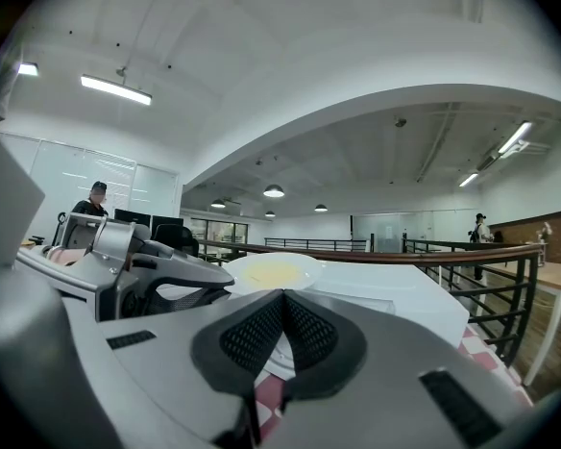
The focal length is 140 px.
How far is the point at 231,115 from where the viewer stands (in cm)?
205.9

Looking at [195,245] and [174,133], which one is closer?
[195,245]

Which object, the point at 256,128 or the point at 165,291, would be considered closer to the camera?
the point at 165,291

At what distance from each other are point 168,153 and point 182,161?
0.360 meters

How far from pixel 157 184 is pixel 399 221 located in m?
6.994

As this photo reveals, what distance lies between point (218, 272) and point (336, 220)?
17.902 ft

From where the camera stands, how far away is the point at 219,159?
195.7 centimetres

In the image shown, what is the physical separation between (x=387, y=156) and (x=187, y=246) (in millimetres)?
4524

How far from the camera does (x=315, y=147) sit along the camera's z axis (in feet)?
10.639

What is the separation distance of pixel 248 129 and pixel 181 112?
226.7 cm

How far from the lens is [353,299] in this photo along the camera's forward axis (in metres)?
0.178

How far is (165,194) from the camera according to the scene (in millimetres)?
2587

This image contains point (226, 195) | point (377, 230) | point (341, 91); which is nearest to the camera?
point (341, 91)

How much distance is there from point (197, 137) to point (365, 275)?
4.097 m

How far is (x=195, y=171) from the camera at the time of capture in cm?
257.5

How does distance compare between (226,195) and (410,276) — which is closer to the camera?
(410,276)

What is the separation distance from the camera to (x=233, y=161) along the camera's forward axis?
6.344ft

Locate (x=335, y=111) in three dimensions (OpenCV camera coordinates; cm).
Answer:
(46.0, -96.2, 98.9)

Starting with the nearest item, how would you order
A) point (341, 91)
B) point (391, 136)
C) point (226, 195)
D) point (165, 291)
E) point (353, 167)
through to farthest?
1. point (165, 291)
2. point (341, 91)
3. point (391, 136)
4. point (353, 167)
5. point (226, 195)

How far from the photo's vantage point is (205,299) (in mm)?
125

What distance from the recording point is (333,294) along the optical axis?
19.3 cm

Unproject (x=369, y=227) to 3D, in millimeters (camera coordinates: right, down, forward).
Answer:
(3283, 116, 4839)

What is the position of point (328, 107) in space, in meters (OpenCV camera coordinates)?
(0.386, -0.973, 0.968)
